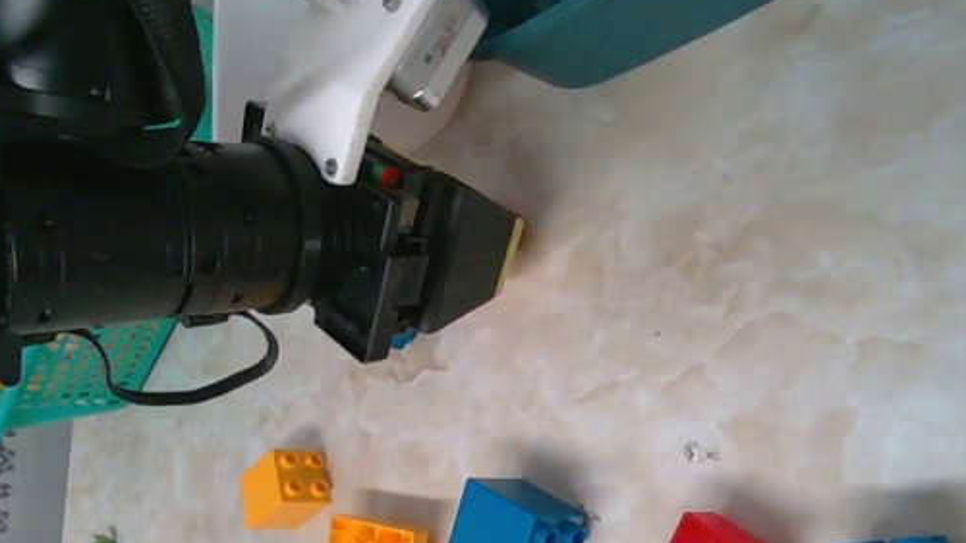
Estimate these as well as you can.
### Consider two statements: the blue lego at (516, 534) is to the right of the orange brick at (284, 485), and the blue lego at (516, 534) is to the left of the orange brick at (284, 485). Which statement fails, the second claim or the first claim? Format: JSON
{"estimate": "the second claim"}

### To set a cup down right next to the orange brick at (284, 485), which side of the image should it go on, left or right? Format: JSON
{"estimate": "left"}

